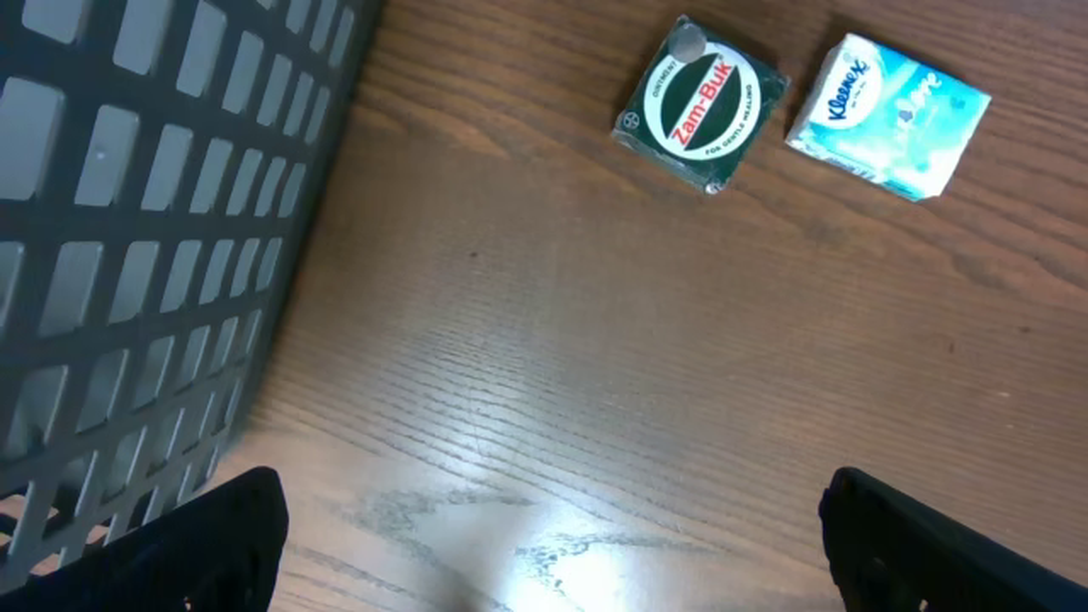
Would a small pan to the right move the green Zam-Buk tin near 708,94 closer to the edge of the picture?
No
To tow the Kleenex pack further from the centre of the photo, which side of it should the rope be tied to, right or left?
Right
